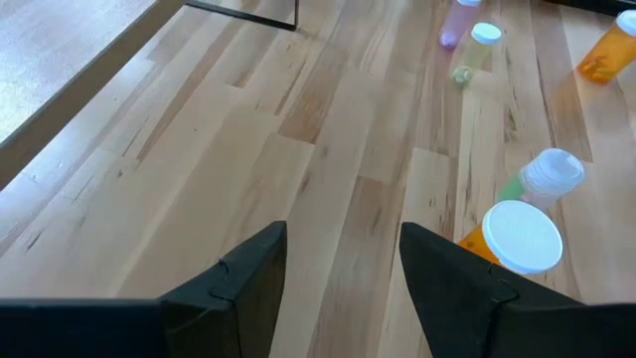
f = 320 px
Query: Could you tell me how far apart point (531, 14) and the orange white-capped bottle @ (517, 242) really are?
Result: 42.0 centimetres
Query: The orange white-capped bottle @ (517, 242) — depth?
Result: 18.7 centimetres
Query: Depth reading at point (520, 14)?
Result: 44.7 centimetres
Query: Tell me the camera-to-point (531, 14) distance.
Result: 44.9 centimetres
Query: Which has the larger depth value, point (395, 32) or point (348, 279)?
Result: Point (395, 32)
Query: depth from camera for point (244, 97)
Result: 31.9 centimetres
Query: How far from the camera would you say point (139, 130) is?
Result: 28.7 centimetres
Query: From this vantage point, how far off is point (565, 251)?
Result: 25.8 centimetres
